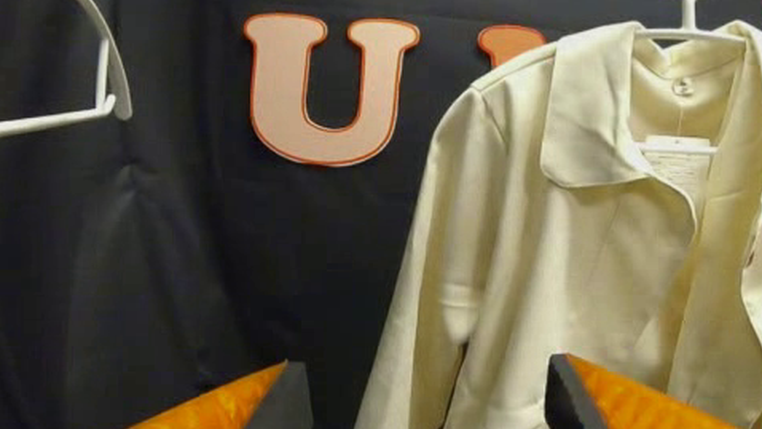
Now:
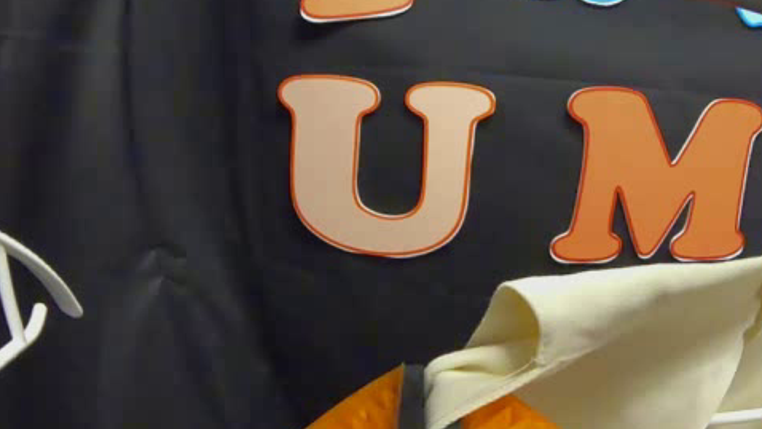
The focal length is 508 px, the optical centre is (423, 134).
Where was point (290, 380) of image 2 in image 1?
[239, 298]
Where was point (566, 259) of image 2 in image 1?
hidden
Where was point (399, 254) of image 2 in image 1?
[339, 163]
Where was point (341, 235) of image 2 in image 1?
[291, 146]
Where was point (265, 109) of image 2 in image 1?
[231, 44]
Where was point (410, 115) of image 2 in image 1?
[351, 45]
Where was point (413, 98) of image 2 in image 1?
[354, 31]
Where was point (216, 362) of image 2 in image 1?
[177, 275]
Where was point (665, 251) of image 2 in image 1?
hidden
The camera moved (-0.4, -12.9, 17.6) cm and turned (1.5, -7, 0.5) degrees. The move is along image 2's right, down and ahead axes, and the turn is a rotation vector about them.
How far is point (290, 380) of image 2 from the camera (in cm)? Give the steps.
Match in image 1: (239, 298)
Lens distortion: too large to triangulate
Depth by eye ≈ 90.0 cm
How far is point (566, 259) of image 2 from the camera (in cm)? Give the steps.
Match in image 1: hidden, so can't triangulate
Depth by eye ≈ 78.8 cm
